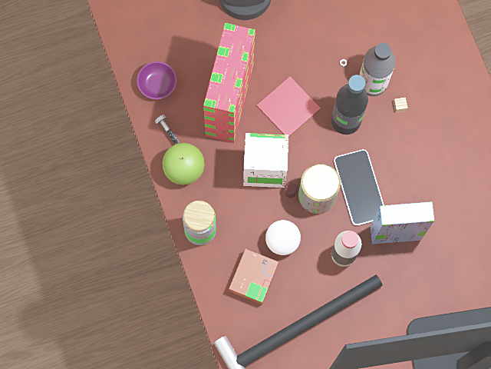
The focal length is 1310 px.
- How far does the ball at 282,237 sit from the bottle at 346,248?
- 0.13 meters
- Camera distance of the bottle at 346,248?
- 2.41 meters
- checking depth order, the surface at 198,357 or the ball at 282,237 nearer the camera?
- the ball at 282,237
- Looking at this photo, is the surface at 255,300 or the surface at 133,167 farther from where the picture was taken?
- the surface at 133,167
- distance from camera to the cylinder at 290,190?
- 2.53 meters
